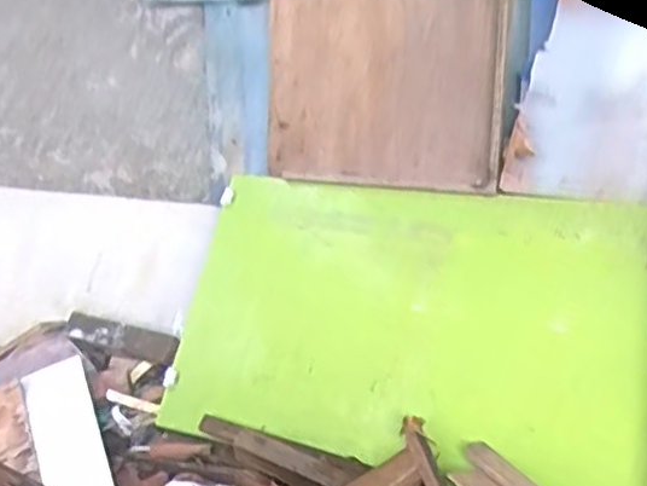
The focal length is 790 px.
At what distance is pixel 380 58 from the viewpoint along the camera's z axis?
5.359ft

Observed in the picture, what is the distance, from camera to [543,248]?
1470 mm

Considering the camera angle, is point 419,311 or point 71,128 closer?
point 419,311

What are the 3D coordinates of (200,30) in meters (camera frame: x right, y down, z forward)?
(-0.296, -0.512, 1.892)

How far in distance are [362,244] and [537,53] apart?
50.8cm

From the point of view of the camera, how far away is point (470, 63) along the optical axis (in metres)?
1.549

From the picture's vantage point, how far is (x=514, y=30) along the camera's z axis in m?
1.488

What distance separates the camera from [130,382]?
1797mm

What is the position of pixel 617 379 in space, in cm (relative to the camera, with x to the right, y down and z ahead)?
(50.6, 23.4, 136.6)

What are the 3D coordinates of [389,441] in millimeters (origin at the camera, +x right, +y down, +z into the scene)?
(117, 353, 1402)

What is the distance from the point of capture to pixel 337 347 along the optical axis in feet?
4.962

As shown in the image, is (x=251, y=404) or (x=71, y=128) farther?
(x=71, y=128)

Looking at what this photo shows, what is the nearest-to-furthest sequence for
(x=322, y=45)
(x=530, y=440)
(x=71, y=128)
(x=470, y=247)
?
(x=530, y=440) < (x=470, y=247) < (x=322, y=45) < (x=71, y=128)

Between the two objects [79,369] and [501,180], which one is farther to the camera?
[79,369]

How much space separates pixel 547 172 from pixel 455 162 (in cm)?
19.3

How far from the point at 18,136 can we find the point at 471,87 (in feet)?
4.426

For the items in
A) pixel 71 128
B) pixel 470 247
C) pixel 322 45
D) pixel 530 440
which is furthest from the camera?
pixel 71 128

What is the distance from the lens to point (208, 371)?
1629mm

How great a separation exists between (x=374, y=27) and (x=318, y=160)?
11.90 inches

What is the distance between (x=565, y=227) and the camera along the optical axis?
4.820 feet

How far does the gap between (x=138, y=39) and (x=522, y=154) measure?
107.1cm

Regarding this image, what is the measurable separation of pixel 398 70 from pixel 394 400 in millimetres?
667

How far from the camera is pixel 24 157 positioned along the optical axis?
2.256 m
